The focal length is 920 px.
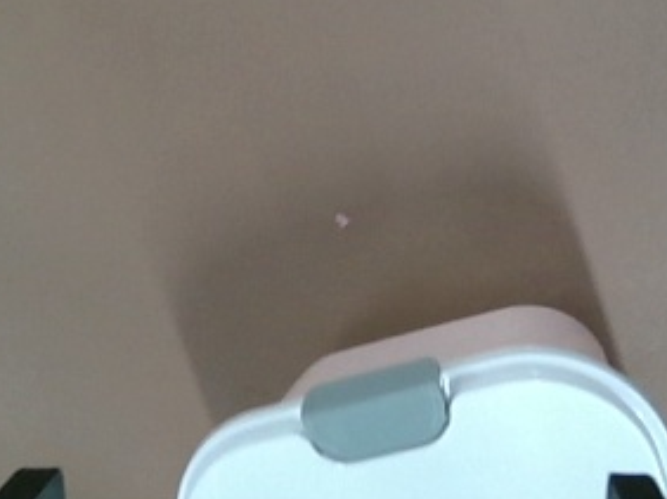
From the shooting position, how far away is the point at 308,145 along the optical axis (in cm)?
54.6

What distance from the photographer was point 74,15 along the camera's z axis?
1.822 ft

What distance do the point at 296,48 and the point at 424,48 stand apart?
0.075 m

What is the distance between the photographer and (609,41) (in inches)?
19.33

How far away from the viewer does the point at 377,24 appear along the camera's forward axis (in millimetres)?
517

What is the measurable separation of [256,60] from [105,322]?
0.202 meters

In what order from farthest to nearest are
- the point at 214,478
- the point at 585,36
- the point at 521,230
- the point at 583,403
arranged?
the point at 521,230 > the point at 585,36 > the point at 214,478 > the point at 583,403

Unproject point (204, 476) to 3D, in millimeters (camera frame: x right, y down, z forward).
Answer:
(-59, 105, 442)

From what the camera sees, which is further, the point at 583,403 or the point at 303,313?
the point at 303,313

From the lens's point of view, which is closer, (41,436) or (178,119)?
(178,119)

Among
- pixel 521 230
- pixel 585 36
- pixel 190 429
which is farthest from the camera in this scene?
pixel 190 429

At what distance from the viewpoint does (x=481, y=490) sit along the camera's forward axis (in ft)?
1.353

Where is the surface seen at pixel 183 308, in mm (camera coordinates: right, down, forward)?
(-95, 36, 595)

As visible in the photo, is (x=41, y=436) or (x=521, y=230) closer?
(x=521, y=230)

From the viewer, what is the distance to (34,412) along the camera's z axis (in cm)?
64.2

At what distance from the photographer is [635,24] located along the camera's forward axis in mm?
486

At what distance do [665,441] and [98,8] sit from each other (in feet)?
1.302

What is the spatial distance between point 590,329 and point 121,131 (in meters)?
0.308

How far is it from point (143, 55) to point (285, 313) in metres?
0.180

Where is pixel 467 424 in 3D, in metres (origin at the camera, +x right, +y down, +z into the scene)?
(0.059, 0.076, 0.404)

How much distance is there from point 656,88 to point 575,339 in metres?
0.147

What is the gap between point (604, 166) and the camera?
511 mm

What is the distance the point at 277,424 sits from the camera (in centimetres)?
42.9
